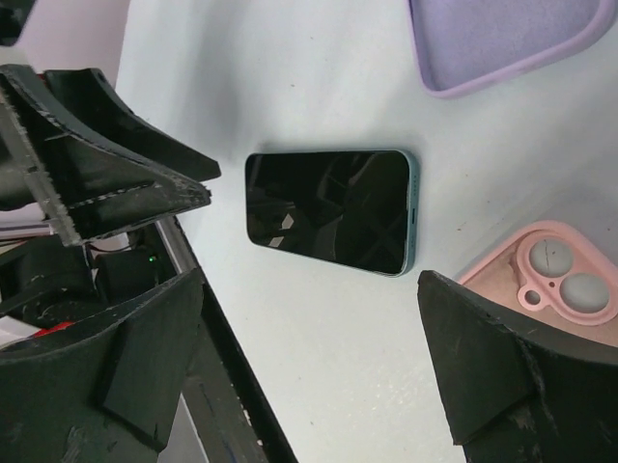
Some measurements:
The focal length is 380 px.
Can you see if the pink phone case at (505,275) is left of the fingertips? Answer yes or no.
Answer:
no
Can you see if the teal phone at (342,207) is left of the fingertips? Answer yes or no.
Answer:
no
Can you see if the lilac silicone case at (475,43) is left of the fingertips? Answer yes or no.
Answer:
no
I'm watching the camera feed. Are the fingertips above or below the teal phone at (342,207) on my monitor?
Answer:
below
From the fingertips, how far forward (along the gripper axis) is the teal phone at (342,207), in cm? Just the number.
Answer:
7.6
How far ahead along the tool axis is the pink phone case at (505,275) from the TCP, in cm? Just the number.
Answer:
0.9
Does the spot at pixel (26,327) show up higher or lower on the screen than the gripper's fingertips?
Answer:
lower
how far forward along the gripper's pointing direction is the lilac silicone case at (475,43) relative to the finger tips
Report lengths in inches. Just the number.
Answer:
3.6
